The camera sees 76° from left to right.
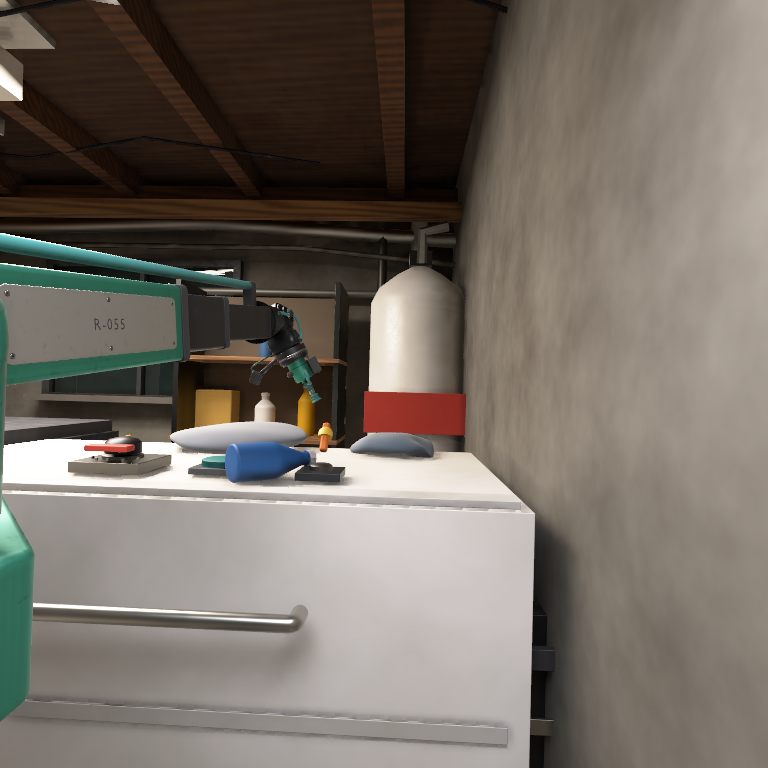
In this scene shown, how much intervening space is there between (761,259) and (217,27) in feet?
6.918

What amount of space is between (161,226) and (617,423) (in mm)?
3255

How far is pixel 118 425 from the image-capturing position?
3350 millimetres

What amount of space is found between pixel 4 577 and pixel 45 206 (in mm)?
3382

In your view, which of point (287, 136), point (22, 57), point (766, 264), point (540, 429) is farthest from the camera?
point (287, 136)

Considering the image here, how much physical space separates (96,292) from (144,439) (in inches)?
126.92

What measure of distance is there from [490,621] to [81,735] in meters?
0.767

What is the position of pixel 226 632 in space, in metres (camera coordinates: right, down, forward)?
(-0.282, 0.446, 0.879)

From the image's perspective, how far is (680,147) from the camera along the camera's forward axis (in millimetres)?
536

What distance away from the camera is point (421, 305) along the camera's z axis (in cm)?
238.2

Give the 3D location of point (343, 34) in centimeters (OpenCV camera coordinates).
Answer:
(-15.3, -132.4, 185.7)

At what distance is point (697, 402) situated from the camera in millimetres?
493

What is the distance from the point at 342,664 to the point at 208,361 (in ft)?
7.756

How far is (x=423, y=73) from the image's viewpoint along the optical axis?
207.2 centimetres

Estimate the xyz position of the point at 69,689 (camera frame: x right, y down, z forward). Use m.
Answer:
(-0.571, 0.555, 0.890)

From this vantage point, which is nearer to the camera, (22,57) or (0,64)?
(0,64)

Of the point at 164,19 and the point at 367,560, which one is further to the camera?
the point at 164,19

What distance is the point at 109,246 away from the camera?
124.84 inches

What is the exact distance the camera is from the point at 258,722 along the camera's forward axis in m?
0.866

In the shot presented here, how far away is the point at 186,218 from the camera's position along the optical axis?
2.928m

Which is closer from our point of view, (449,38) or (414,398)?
(449,38)

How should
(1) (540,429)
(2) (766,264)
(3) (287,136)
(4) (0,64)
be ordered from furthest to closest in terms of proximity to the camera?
(3) (287,136) > (4) (0,64) > (1) (540,429) > (2) (766,264)

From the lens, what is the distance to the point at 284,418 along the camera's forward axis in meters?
3.069
